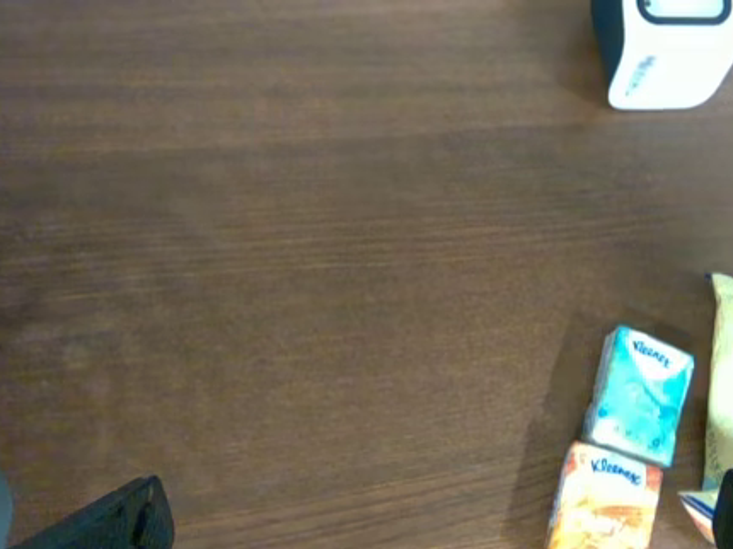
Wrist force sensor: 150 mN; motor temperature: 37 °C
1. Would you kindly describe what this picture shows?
A dark wooden tabletop has two Kleenex tissue packs, one teal and one orange, near a pale yellow packet at the right edge, with a white and dark device at the top right and black gripper fingers at the bottom corners.
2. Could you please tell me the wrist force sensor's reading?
150 mN
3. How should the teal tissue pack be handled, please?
Grip it gently, without crushing it.
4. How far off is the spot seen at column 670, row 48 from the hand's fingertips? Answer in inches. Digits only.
16
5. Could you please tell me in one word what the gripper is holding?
Nothing
